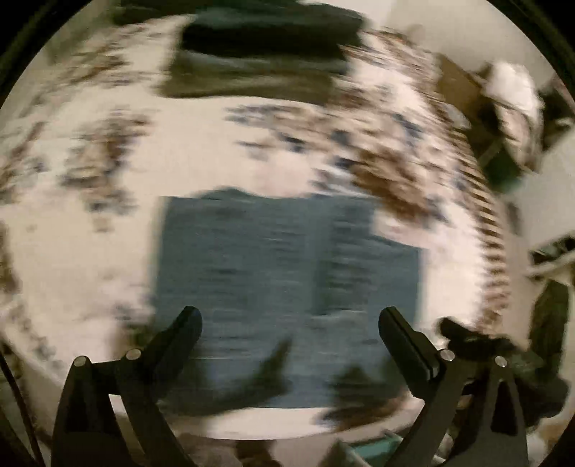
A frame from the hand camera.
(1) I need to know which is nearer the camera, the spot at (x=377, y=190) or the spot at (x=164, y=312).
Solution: spot at (x=164, y=312)
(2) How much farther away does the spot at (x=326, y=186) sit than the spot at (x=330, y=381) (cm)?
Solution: 7.4
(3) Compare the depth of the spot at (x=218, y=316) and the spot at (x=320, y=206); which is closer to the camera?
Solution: spot at (x=218, y=316)
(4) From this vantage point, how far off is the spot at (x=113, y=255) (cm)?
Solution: 21.4
